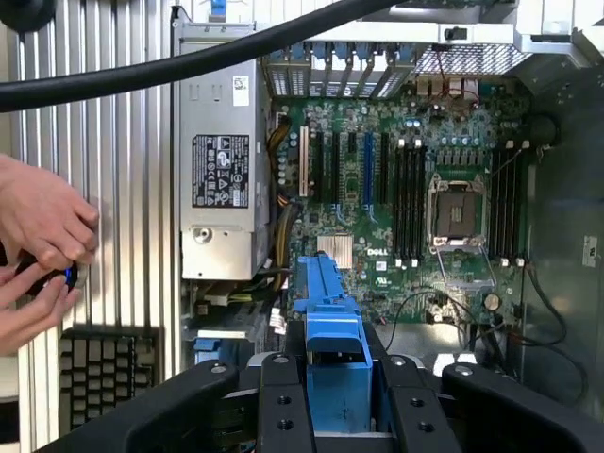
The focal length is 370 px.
[request] The motherboard seen at (396, 216) is it farther from camera than the point at (578, 438)? True or false?
[reply] true
[request] Depth estimate for the point at (358, 76), please. (in cm)
[reply] approximately 39.6 centimeters
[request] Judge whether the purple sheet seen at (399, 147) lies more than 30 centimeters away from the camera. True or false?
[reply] not visible
